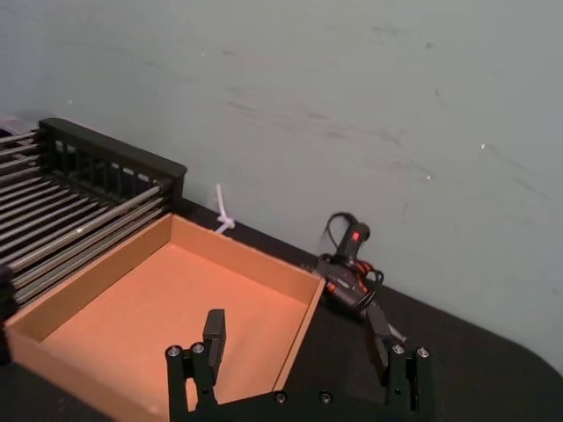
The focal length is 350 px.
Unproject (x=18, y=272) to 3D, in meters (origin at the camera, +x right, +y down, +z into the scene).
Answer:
(-0.198, 0.042, 0.256)

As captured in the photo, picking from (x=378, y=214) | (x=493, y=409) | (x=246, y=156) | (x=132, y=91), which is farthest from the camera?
(x=132, y=91)

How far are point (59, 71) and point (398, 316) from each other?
2.026 feet

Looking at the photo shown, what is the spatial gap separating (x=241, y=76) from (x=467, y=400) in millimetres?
431

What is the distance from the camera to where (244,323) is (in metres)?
0.345

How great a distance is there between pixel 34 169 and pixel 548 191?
0.609 meters

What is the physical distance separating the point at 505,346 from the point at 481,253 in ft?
0.377

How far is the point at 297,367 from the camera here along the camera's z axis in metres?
0.319

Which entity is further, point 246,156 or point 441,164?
point 246,156

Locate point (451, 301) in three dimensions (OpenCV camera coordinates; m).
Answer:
(0.215, 0.110, 0.441)

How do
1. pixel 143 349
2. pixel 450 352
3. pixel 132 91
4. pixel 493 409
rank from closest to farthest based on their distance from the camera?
pixel 143 349 → pixel 493 409 → pixel 450 352 → pixel 132 91

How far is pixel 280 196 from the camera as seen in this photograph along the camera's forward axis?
47.4cm

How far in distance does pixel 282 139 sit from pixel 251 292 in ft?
0.636

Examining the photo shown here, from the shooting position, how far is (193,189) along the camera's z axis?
1.727ft

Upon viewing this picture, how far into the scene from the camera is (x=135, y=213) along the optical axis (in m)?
0.355

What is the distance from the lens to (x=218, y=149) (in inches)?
19.04

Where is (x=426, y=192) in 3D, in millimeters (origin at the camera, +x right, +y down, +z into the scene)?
(165, -28, 400)

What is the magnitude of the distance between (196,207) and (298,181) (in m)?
0.164

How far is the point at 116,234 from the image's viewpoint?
1.140 ft

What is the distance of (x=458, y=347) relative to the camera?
387 millimetres

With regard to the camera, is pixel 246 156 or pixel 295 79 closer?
pixel 295 79

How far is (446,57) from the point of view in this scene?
342 millimetres

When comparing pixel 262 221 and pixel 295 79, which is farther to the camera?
pixel 262 221
